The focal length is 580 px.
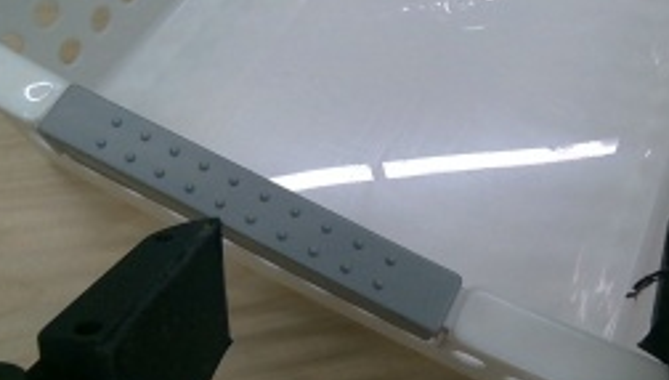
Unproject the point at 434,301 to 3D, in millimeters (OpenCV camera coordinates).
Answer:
(17, 19, 97)

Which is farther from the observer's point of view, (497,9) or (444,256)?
(497,9)

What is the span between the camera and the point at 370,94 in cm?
21.3

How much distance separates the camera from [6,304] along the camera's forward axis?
0.574 feet

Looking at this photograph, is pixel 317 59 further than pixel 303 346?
Yes

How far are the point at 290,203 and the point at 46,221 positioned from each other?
118mm

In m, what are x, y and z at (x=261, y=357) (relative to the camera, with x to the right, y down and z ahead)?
(-0.021, 0.049, 0.168)

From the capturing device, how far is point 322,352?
0.554 feet

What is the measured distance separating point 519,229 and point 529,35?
0.283 ft

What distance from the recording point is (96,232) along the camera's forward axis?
0.186 meters

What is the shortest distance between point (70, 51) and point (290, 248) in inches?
5.18

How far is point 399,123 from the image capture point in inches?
8.13

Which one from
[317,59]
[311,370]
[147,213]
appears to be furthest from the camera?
[317,59]

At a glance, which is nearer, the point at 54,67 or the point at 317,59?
the point at 54,67

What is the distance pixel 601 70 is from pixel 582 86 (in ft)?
0.041

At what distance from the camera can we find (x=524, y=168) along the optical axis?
0.199 metres

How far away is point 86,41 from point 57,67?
0.046 feet

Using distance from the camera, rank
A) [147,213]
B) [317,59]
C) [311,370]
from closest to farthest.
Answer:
[311,370], [147,213], [317,59]

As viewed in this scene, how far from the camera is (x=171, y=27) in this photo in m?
0.226

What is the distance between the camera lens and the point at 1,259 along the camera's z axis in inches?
7.15

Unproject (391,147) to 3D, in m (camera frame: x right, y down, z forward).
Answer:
(0.020, -0.015, 0.202)

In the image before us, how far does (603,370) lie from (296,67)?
0.531 feet

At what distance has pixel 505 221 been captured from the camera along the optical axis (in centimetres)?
18.9
